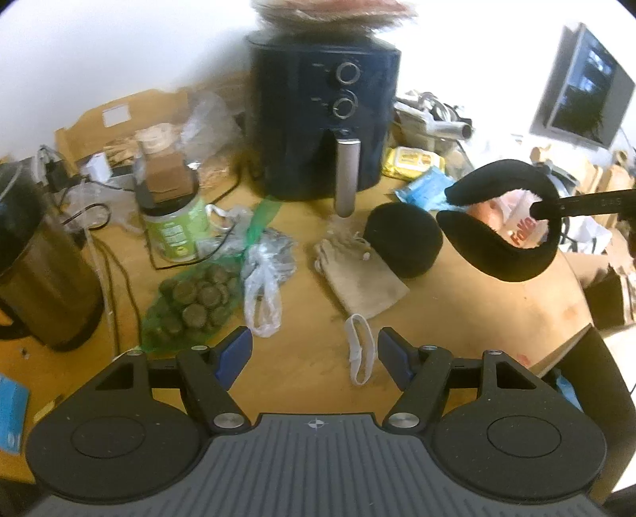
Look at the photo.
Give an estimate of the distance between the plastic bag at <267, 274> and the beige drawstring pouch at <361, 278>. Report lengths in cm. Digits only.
13

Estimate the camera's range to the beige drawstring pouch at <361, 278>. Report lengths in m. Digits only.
0.39

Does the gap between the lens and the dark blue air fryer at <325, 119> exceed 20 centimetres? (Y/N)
Y

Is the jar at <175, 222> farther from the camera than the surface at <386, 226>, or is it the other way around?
surface at <386, 226>

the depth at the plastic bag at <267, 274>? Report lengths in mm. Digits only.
382

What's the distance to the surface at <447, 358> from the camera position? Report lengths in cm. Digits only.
9

